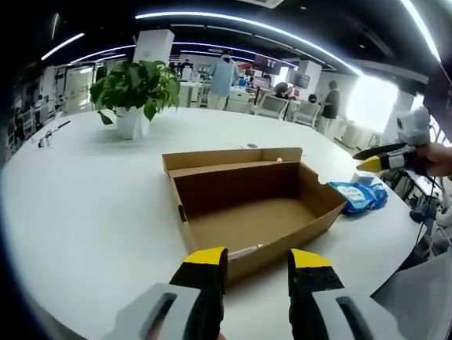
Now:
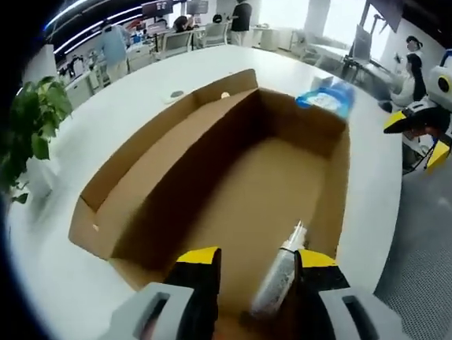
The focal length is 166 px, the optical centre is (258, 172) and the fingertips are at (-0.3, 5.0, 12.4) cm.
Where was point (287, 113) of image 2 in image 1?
[311, 186]
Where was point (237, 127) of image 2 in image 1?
[274, 178]
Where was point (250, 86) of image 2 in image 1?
[295, 159]
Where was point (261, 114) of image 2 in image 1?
[295, 181]
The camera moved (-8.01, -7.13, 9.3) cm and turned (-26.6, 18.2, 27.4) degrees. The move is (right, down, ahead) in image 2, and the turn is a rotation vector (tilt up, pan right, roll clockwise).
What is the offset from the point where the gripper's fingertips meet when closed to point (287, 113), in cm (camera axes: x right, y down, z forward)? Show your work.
Same point in image 1: (311, 186)
Lens distortion: small
Without the rotation = (311, 186) rotated by (26.6, -18.2, -27.4) degrees = (241, 94)
Shift in x = 241 − 287 = -46 px
Pixels from centre = 241 − 258 = -17 px
Depth = (focal length × move right − pixels from centre × move ahead) ÷ shift = (166 × (-8.01) − (-17) × 9.3) ÷ (-46) = (-1329.66 − (-158.1)) ÷ (-46) = -1171.56 ÷ (-46) = 25.5 cm
Right of the camera ≈ 4.8 cm
Down from the camera ≈ -9.6 cm
Offset = (right, down, depth) − fingertips = (4.8, -9.6, 25.5) − (-0.3, 5.0, 12.4) = (5.1, -14.6, 13.1) cm
Between the fingers? no
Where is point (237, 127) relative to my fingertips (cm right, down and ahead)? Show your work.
Same point in image 1: (274, 178)
Lens distortion: small
Without the rotation = (274, 178) rotated by (26.6, -18.2, -27.4) degrees = (201, 102)
Shift in x = 201 − 237 = -36 px
Pixels from centre = 201 − 258 = -57 px
Depth = (focal length × move right − pixels from centre × move ahead) ÷ shift = (166 × (-8.01) − (-57) × 9.3) ÷ (-36) = (-1329.66 − (-530.1)) ÷ (-36) = -799.56 ÷ (-36) = 22.2 cm
Right of the camera ≈ -2.8 cm
Down from the camera ≈ -6.2 cm
Offset = (right, down, depth) − fingertips = (-2.8, -6.2, 22.2) − (-0.3, 5.0, 12.4) = (-2.5, -11.2, 9.8) cm
Between the fingers? no
